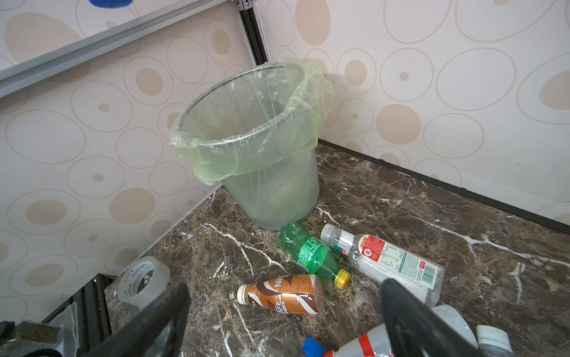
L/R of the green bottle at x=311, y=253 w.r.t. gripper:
right
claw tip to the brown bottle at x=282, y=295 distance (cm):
28.6
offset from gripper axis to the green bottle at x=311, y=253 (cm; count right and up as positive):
(5.1, -20.1)
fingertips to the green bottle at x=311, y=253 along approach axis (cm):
21.5
